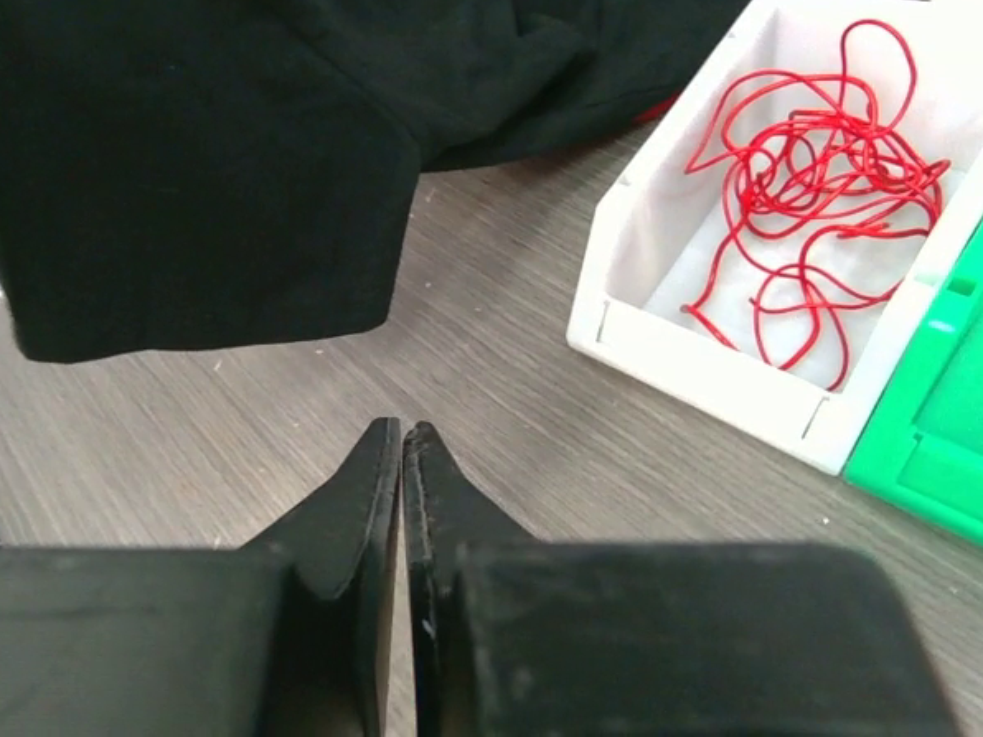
**To close up the space between the gripper and the black garment at (195, 103), which way should the gripper move sideways?**
Left.

**If the gripper moves 5.3 centimeters straight forward, do its fingertips overshoot the position level with the black garment at (195, 103)?**
No.

